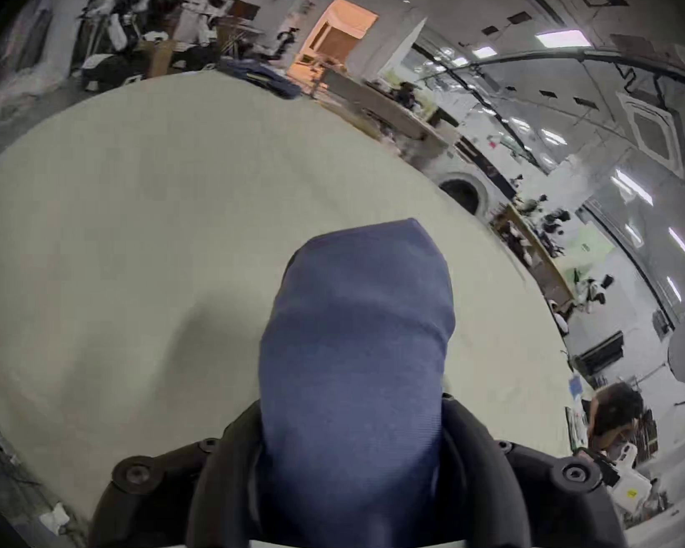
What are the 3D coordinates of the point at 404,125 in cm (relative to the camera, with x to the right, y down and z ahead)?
(36.6, -91.0, 123.0)

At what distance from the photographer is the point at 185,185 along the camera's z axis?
219 mm

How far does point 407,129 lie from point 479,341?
54.53 inches

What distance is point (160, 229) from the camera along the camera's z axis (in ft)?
0.578

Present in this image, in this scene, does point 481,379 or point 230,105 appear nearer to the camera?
point 481,379

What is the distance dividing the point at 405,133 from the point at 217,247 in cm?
152.8

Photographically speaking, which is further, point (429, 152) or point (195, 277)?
point (429, 152)

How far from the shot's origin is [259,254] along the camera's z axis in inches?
8.85

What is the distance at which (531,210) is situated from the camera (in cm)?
416.9

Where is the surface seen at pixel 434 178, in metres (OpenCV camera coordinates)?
(0.557, -0.596, 1.314)

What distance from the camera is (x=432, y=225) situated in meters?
0.545

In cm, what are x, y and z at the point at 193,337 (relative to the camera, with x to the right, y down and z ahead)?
(-11.0, 4.5, 14.9)

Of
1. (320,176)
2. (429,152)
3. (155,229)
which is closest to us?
(155,229)

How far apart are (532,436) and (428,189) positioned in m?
0.799

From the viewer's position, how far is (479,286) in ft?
1.632

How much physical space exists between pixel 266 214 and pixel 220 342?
0.516 feet

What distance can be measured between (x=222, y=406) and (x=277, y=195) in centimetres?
24.8

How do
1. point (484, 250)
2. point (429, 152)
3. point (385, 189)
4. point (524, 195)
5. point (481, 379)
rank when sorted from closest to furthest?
point (481, 379), point (385, 189), point (484, 250), point (429, 152), point (524, 195)

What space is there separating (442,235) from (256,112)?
52.6cm

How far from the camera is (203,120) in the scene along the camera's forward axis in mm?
308

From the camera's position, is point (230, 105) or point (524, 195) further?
point (524, 195)

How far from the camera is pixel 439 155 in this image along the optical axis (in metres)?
1.228

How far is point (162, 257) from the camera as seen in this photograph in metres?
0.165
